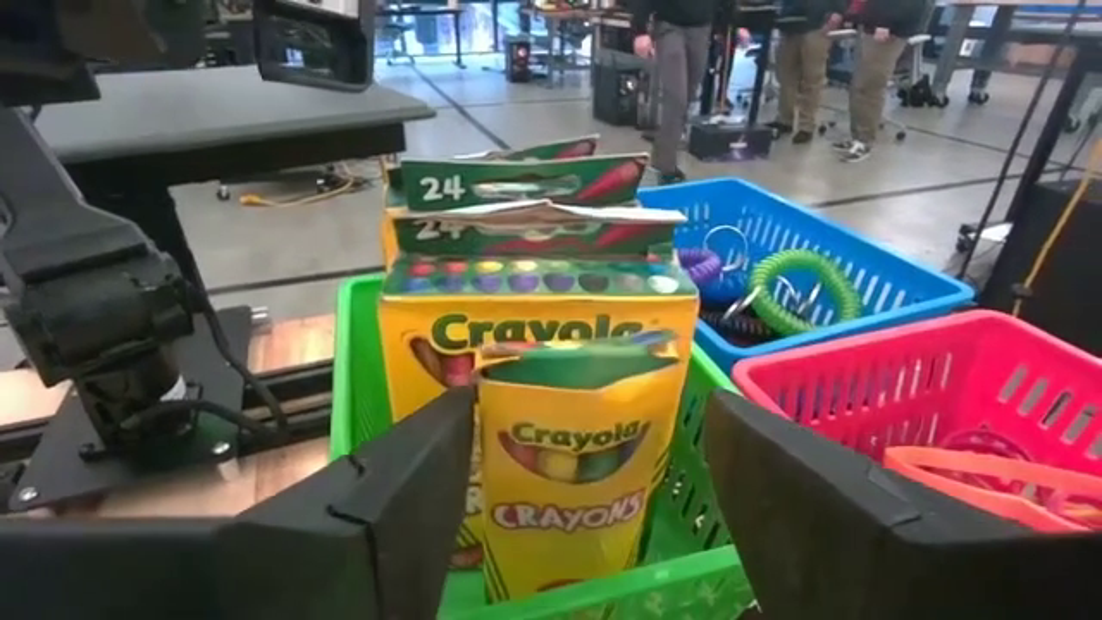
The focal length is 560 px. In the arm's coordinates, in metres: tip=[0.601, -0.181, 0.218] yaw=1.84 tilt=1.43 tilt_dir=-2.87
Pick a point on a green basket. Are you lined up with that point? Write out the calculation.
Green basket: pixel (686, 584)
Where the gripper would land if lowered vertically: (600, 408)
Offset right in the image ≈ 0.019 m
Offset up in the image ≈ -0.011 m
Image right, in the arm's axes = (cos(yaw), sin(yaw)) = (cos(1.84), sin(1.84)) = (-0.266, 0.964)
Image up, in the arm's axes = (-sin(yaw), cos(yaw)) = (-0.964, -0.266)
Move = offset right · image right + offset up · image up = 0.019 · (-0.266, 0.964) + (-0.011) · (-0.964, -0.266) = (0.006, 0.021) m
New position = tip + move = (0.601, -0.181) + (0.006, 0.021) = (0.607, -0.160) m
Length of the move = √(0.006² + 0.021²) = 0.022 m
Lined up (within 0.02 m)? 0.022 ≥ 0.02, so no
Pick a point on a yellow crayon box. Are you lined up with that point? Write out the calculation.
Yellow crayon box: pixel (575, 398)
Where the gripper would land if lowered vertically: (600, 408)
Offset right in the image ≈ -0.005 m
Offset up in the image ≈ -0.005 m
Image right, in the arm's axes = (cos(yaw), sin(yaw)) = (cos(1.84), sin(1.84)) = (-0.266, 0.964)
Image up, in the arm's axes = (-sin(yaw), cos(yaw)) = (-0.964, -0.266)
Move = offset right · image right + offset up · image up = -0.005 · (-0.266, 0.964) + (-0.005) · (-0.964, -0.266) = (0.006, -0.003) m
New position = tip + move = (0.601, -0.181) + (0.006, -0.003) = (0.607, -0.184) m
Length of the move = √(0.006² + (-0.003)²) = 0.007 m
Lined up (within 0.02 m)? 0.007 < 0.02, so yes
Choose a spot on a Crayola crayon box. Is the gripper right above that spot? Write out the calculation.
Crayola crayon box: pixel (529, 269)
Where the gripper would land if lowered vertically: (600, 408)
Offset right in the image ≈ -0.015 m
Offset up in the image ≈ 0.032 m
Image right, in the arm's axes = (cos(yaw), sin(yaw)) = (cos(1.84), sin(1.84)) = (-0.266, 0.964)
Image up, in the arm's axes = (-sin(yaw), cos(yaw)) = (-0.964, -0.266)
Move = offset right · image right + offset up · image up = -0.015 · (-0.266, 0.964) + 0.032 · (-0.964, -0.266) = (-0.027, -0.023) m
New position = tip + move = (0.601, -0.181) + (-0.027, -0.023) = (0.574, -0.204) m
Length of the move = √((-0.027)² + (-0.023)²) = 0.035 m
Lined up (within 0.02 m)? 0.035 ≥ 0.02, so no
